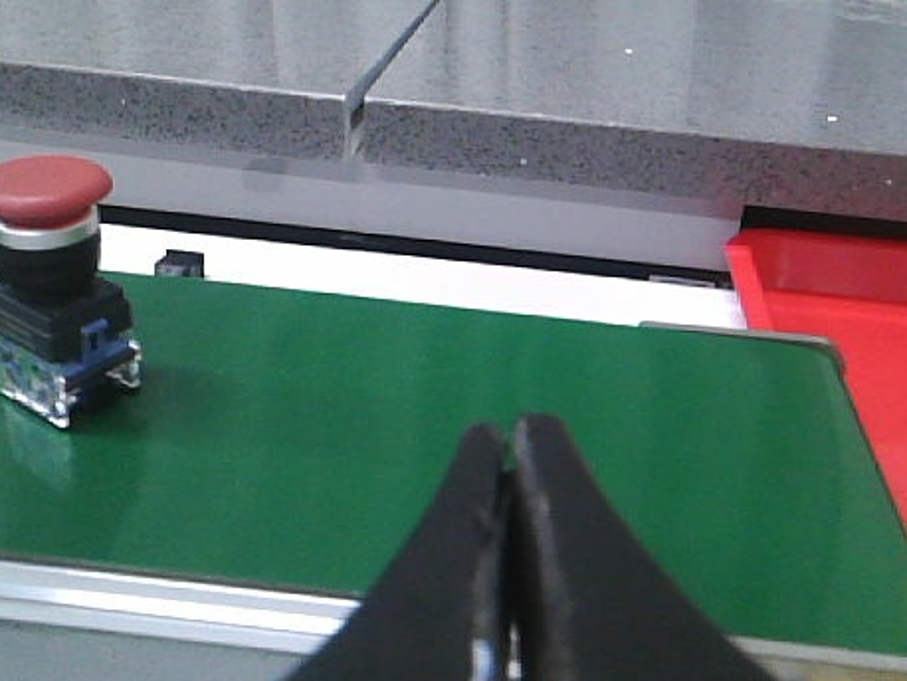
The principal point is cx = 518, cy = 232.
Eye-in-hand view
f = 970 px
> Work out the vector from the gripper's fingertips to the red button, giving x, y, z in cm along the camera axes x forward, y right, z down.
14.9, -13.0, -4.3
